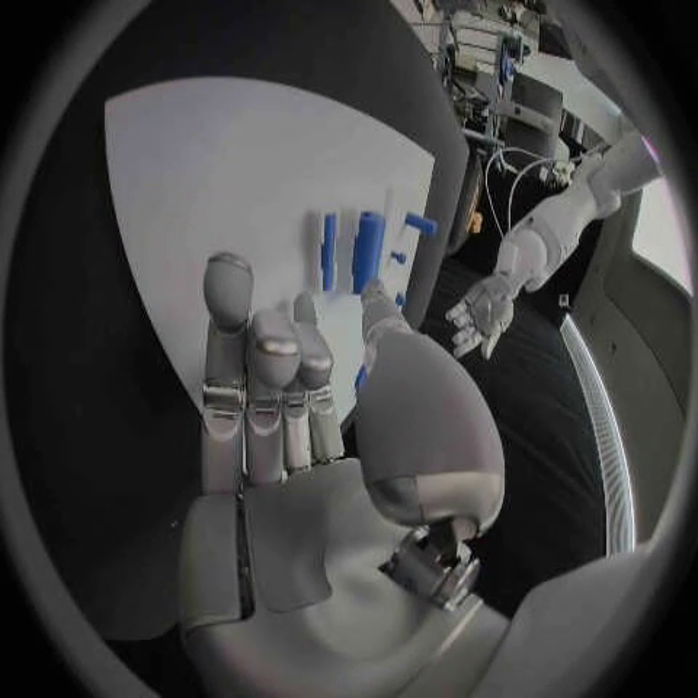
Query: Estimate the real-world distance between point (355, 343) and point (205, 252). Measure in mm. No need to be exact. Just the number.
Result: 228
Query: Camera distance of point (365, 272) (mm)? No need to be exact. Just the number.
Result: 170
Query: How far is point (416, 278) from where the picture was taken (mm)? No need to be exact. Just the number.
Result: 445
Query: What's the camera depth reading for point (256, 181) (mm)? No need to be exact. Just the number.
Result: 86
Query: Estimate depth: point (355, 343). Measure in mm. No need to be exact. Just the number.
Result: 289
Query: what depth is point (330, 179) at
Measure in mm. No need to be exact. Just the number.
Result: 124
